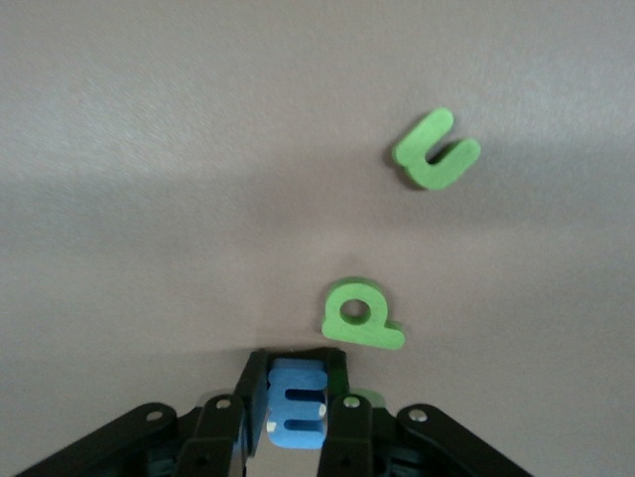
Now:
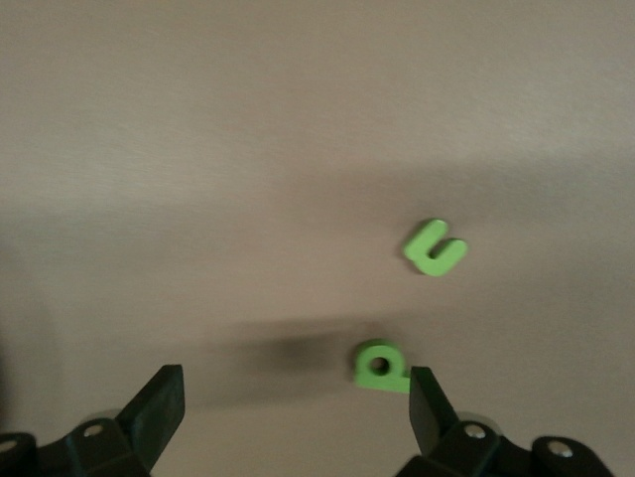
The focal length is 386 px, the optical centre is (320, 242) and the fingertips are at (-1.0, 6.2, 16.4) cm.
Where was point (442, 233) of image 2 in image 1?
[446, 127]
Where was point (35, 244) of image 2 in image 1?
out of view
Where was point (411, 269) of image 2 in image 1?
[402, 179]
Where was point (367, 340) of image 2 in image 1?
[341, 278]
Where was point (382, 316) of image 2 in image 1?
[361, 245]
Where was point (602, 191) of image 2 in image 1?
out of view
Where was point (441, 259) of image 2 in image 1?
[442, 166]
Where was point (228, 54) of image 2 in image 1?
out of view
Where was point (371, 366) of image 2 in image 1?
[345, 311]
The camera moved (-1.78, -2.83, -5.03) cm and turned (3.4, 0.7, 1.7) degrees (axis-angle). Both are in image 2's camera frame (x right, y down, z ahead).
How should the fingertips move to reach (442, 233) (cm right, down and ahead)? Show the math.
In image 1: (446, 127)
Lens distortion: small
With the camera's turn undone = (446, 127) rotated by (-3.4, -0.7, -1.7) degrees = (436, 148)
Parallax in y = 148 - 233 = -85 px
Pixels from centre = 148 - 242 = -94 px
Depth = (focal length * move down - pixels from centre * move ahead) / parallax = (386 * (-2.83) - (-94) * (-5.03)) / (-85) = (-1092.38 - 472.82) / (-85) = -1565.2 / (-85) = 18.4 cm
Right of the camera = (x - centre x) * depth / focal length = (442 - 320) * 18.4 / 386 = 5.8 cm
Down from the camera = (y - centre y) * depth / focal length = (233 - 242) * 18.4 / 386 = -0.4 cm
From the fingertips = (right, down, depth) - fingertips = (5.8, -0.4, 18.4) - (-1.0, 6.2, 16.4) = (6.8, -6.6, 2.0) cm
Between the fingers? no
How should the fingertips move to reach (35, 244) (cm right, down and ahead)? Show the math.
In image 1: out of view, so can't triangulate
Estimated depth ≈ 19.1 cm
Right of the camera ≈ -14.3 cm
Down from the camera ≈ 0.1 cm
From the fingertips = (right, down, depth) - fingertips = (-14.3, 0.1, 19.1) - (-1.0, 6.2, 16.4) = (-13.3, -6.1, 2.7) cm
Between the fingers? no
